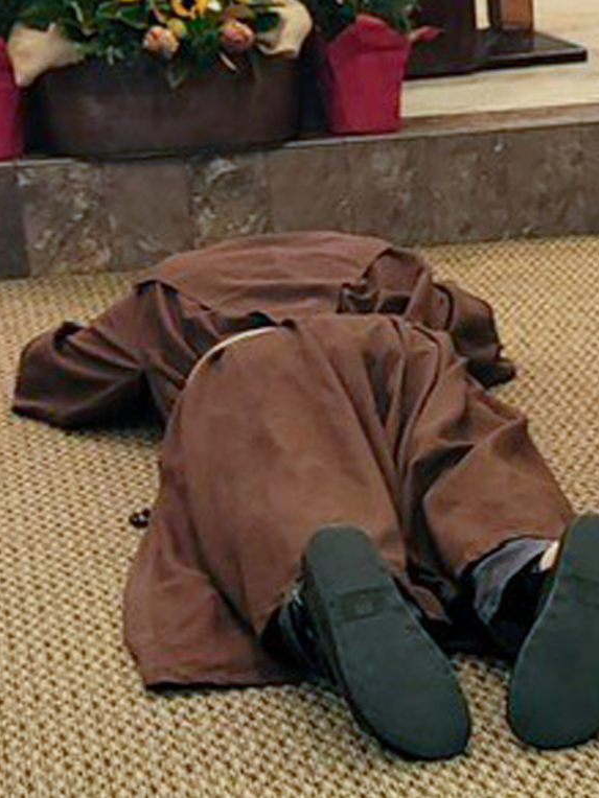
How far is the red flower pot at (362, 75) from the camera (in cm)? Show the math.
Edges: (367, 15), (367, 135)
Physical span: about 20.8 cm
Span in pixels = 135 - 15 = 120 px
Focal length: about 2100 px
Distance from the camera = focal length * physical span / span in pixels = 2100 * 20.8 / 120 = 364.0 cm
